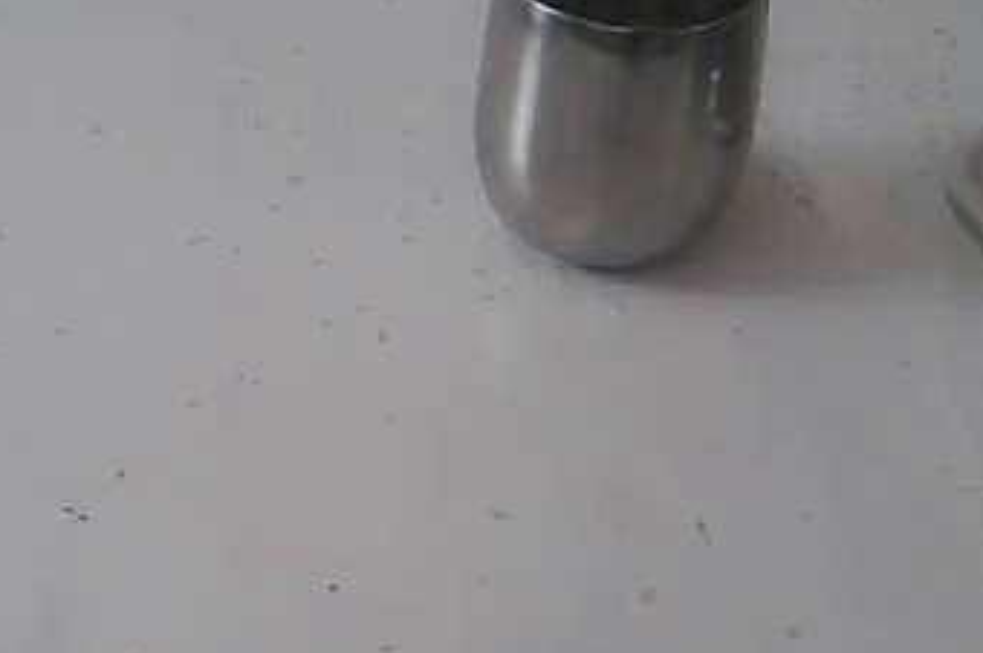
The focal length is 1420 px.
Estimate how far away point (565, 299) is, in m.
0.393
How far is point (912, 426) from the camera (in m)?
0.358
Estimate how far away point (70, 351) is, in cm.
37.3
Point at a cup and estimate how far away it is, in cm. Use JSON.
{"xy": [620, 88], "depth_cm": 36.1}
